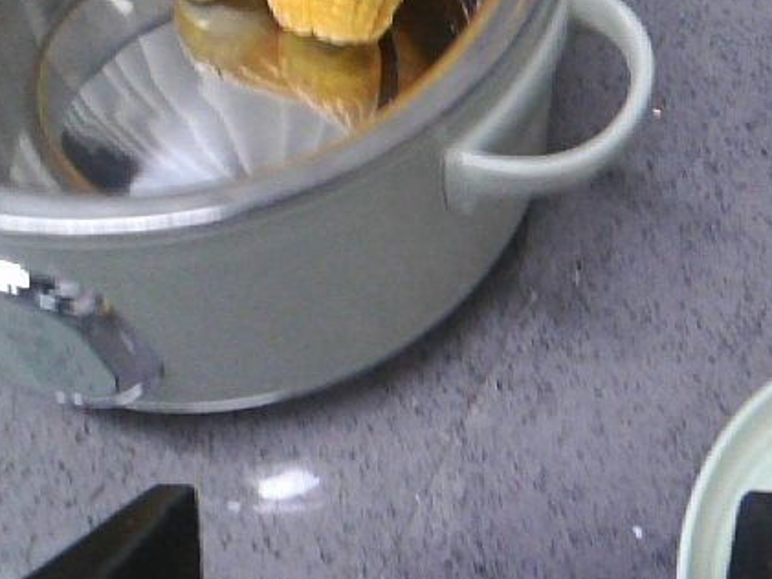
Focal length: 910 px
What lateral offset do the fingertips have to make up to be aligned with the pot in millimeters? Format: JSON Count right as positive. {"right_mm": -83}
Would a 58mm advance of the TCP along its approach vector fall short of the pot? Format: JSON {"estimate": true}
